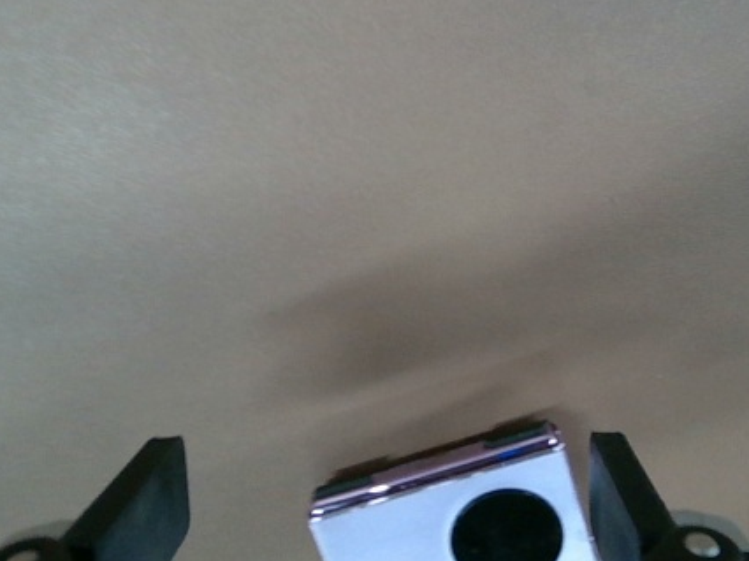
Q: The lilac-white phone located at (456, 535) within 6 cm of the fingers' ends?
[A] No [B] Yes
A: B
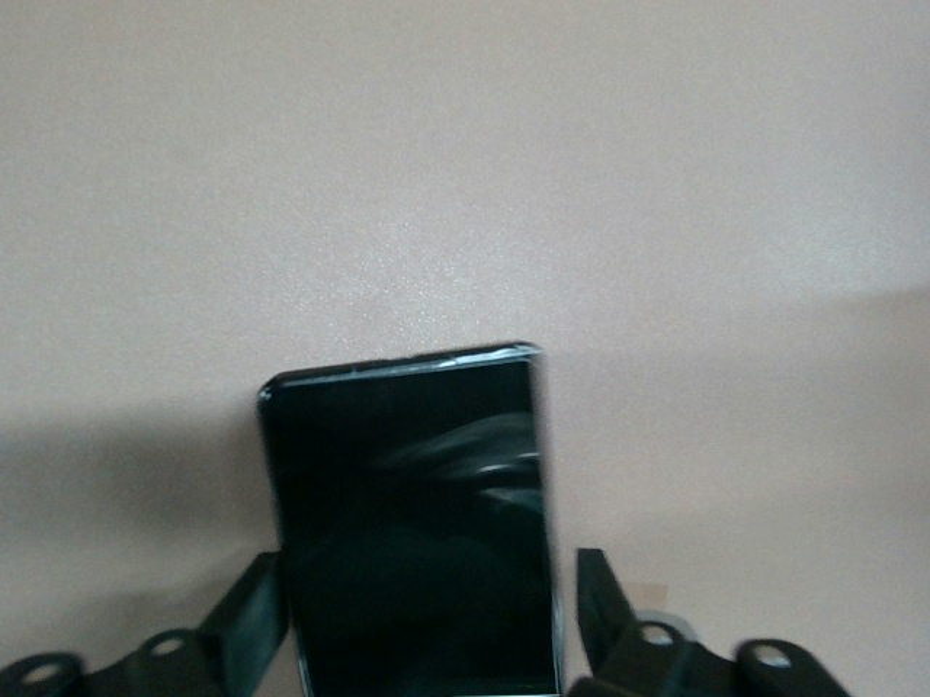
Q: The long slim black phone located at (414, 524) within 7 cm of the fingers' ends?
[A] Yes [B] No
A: A
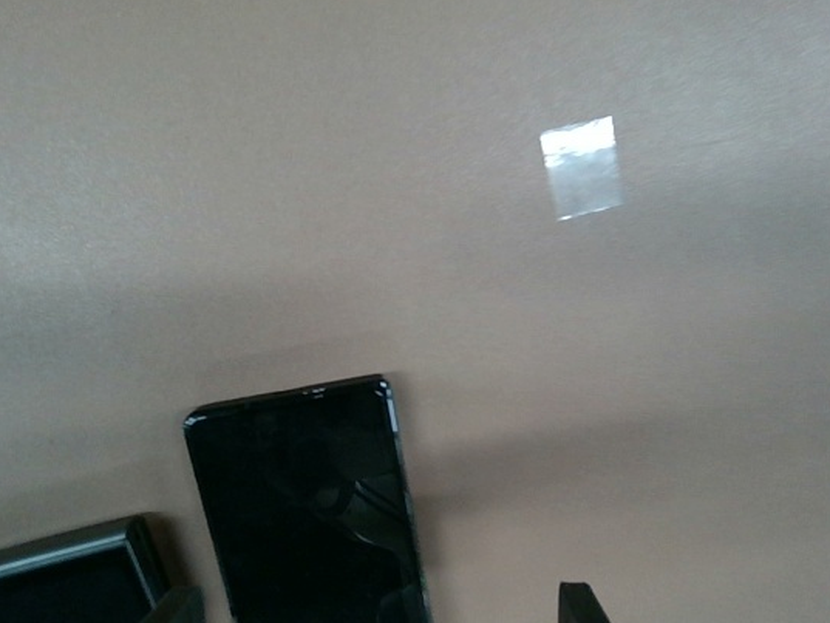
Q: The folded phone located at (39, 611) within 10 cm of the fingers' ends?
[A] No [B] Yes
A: A
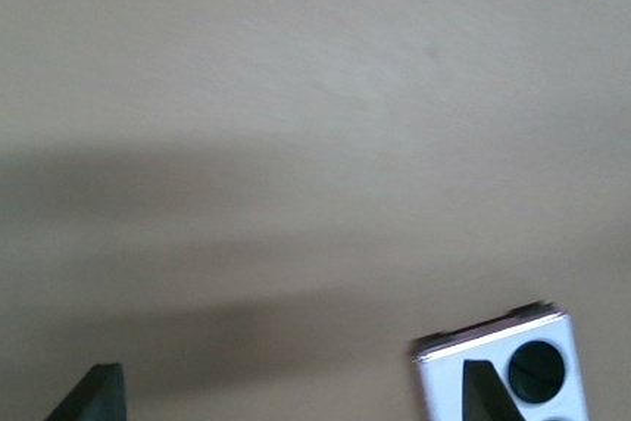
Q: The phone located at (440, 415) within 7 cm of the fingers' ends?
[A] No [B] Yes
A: A
